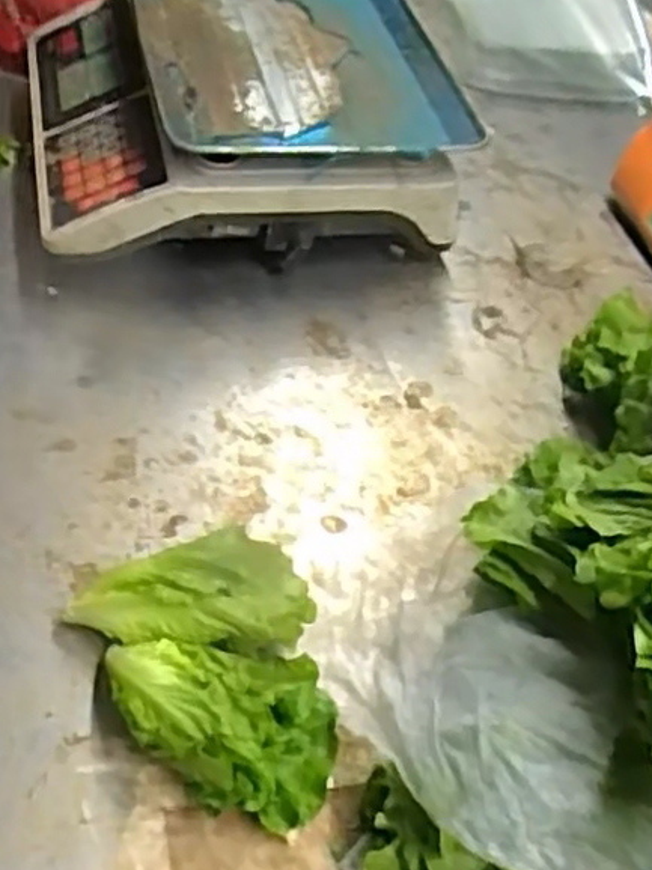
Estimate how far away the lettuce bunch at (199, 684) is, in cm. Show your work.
Endpoints: (149, 553), (304, 826)
Real span ≈ 16.0 cm
Span in the image = sqrt((304 - 149)^2 + (826 - 553)^2) = 314 px
Focal length ≈ 990 px
Depth = focal length * real span / span in the image = 990 * 16.0 / 314 = 50.4 cm
